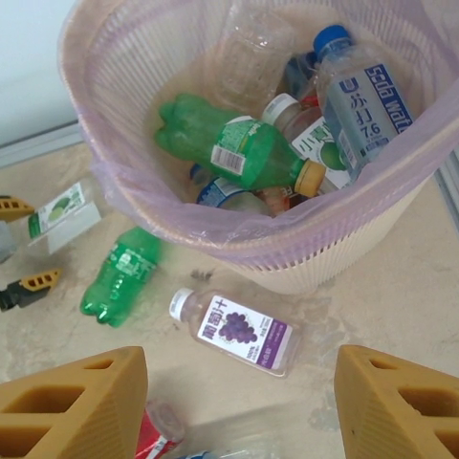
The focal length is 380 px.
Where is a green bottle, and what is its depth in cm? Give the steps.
Pixel: (244, 150)
Edge pixels: (161, 117), (321, 183)
Apparent span = √((321 - 161)² + (183 - 117)²) = 173 px
Real span ≈ 15.9 cm
Depth = focal length · real span / apparent span = 380 · 15.9 / 173 = 34.9 cm
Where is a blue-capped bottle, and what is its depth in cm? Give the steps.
Pixel: (362, 105)
Edge pixels: (322, 110), (394, 81)
Apparent span = √((394 - 322)² + (110 - 81)²) = 78 px
Real span ≈ 6.3 cm
Depth = focal length · real span / apparent span = 380 · 6.3 / 78 = 30.7 cm
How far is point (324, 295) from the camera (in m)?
0.46
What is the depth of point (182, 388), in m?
0.46
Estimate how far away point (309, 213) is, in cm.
17.1
